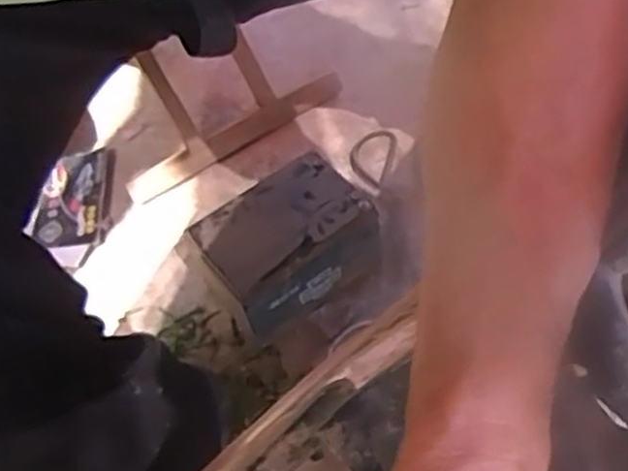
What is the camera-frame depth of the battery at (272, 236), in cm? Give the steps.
Opposite edges: (224, 285), (367, 193)
Real size parallel to the image plane ~ 16.1 cm
Apparent size = sqrt((367 - 224)**2 + (285 - 193)**2) = 170 px
Focal length ~ 700 px
Distance from the camera = focal length * real size / apparent size = 700 * 16.1 / 170 = 66.3 cm
